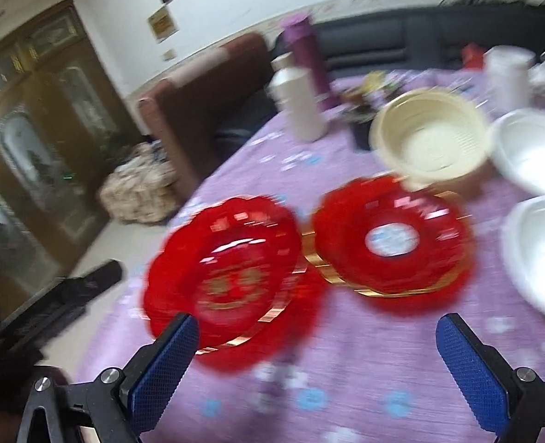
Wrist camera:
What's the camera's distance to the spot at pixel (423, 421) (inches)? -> 5.6 inches
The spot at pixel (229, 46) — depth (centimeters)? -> 147.2 centimeters
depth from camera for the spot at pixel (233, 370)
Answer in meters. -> 0.235 meters
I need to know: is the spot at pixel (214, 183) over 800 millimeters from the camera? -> no
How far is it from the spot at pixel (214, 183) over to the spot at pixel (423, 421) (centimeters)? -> 45.1 centimeters
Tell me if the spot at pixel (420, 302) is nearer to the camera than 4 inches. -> no
